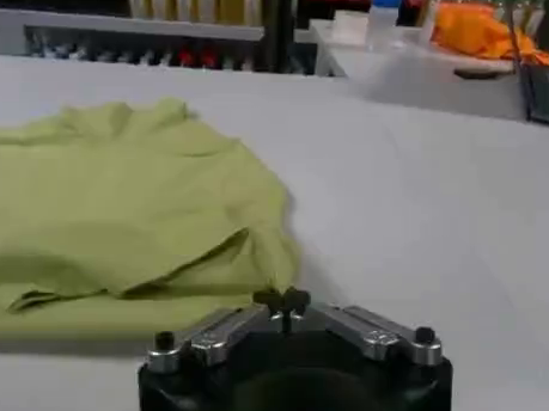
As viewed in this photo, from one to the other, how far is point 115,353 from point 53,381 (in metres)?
0.033

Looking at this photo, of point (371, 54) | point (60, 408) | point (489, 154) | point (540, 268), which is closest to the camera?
point (60, 408)

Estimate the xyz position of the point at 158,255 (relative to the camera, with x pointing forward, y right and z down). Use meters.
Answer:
(0.271, -0.080, 0.034)

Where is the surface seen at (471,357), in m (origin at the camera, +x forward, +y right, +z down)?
(0.239, 0.121, 0.093)

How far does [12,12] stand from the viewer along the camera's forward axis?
121.8cm

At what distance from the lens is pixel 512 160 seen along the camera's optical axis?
0.484 m

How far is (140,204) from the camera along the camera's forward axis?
0.336 metres

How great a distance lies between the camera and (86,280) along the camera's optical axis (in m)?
0.248

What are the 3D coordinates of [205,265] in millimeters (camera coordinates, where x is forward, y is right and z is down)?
(271, -48, 42)

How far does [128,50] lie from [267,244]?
1455 millimetres

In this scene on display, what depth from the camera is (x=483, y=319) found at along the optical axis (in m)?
0.267

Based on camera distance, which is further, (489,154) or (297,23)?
(297,23)

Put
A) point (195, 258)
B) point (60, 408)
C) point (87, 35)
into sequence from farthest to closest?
1. point (87, 35)
2. point (195, 258)
3. point (60, 408)

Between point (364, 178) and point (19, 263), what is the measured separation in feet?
1.022

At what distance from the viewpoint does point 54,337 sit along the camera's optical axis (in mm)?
225

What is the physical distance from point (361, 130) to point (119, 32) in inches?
50.88

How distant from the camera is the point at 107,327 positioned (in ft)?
0.742

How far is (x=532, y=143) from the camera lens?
533 mm

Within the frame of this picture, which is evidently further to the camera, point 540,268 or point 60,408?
point 540,268

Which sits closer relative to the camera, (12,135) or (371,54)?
(12,135)

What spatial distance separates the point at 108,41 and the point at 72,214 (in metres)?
1.406

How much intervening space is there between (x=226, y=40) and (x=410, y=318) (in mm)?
1408

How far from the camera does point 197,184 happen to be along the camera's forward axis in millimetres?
370
